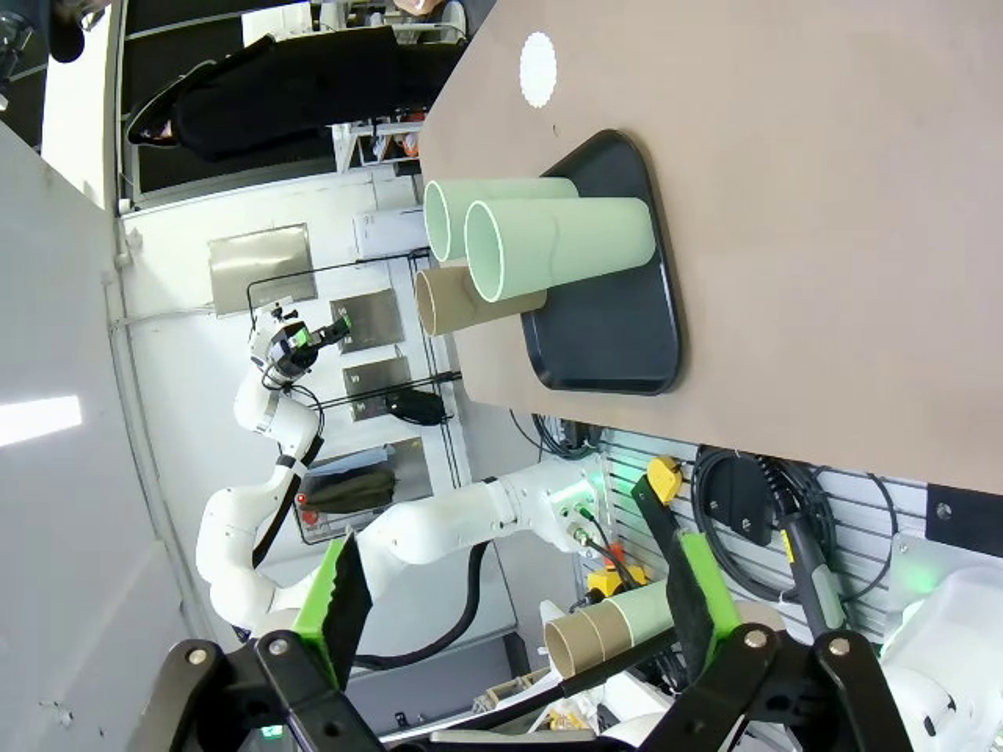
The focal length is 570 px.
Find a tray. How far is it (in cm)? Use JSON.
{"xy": [604, 336], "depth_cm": 62.9}
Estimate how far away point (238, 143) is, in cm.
215.5
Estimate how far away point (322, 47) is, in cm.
194.9
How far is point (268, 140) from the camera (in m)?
2.279
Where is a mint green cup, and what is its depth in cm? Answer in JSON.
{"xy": [527, 243], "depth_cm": 43.8}
